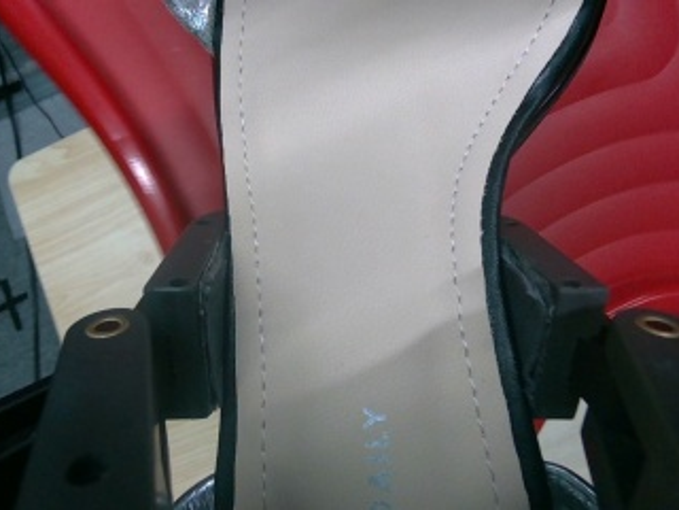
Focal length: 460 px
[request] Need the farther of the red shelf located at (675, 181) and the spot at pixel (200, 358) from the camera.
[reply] red shelf located at (675, 181)
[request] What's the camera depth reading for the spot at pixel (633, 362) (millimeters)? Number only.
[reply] 64
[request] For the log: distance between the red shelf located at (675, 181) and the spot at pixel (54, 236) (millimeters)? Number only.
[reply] 575
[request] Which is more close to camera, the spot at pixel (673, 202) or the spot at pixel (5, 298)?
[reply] spot at pixel (673, 202)
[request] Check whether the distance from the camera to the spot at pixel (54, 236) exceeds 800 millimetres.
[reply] No
